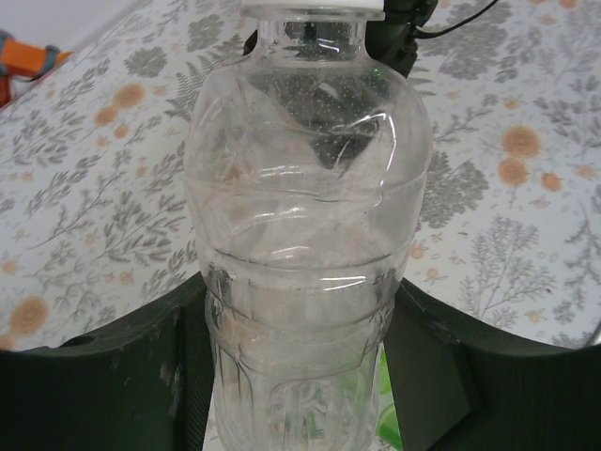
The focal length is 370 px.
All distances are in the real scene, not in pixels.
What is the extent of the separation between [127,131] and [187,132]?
81 millimetres

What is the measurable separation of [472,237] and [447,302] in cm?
7.3

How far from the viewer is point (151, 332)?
0.082 m

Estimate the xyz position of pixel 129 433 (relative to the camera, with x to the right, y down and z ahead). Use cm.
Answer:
(-3.3, 4.1, 7.2)

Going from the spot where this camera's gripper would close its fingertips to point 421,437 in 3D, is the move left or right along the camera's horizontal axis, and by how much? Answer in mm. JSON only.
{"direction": "right", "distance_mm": 29}

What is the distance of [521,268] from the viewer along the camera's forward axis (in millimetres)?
352

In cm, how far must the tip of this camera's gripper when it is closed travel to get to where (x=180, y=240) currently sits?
28.0

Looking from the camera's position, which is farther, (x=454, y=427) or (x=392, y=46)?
(x=392, y=46)

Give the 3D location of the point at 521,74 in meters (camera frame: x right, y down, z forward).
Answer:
(0.270, -0.182, 0.438)

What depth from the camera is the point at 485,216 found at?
375mm

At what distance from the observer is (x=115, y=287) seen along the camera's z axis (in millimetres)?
386

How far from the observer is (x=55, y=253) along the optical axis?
0.408m

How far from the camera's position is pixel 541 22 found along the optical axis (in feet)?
1.527

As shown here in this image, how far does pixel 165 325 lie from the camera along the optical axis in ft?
0.286

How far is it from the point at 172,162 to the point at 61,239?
0.152m

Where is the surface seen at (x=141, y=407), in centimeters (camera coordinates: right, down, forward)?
(-3.1, 3.6, 7.3)

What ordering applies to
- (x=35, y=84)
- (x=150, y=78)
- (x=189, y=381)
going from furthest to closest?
1. (x=35, y=84)
2. (x=150, y=78)
3. (x=189, y=381)

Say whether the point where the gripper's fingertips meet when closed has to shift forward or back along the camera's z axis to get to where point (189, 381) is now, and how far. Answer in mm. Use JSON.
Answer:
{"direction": "back", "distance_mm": 47}

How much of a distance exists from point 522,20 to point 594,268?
33.0 centimetres

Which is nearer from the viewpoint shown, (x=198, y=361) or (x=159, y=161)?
(x=198, y=361)

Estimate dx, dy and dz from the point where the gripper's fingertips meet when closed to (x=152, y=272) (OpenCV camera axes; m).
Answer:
(-0.154, 0.030, 0.239)

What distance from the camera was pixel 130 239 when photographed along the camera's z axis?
0.405 m

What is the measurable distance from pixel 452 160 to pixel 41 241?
471 millimetres

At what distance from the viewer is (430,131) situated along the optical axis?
1.373ft

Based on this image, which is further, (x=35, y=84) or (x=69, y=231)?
(x=35, y=84)

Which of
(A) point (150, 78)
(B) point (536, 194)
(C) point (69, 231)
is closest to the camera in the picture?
(B) point (536, 194)

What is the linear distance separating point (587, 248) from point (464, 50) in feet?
0.904
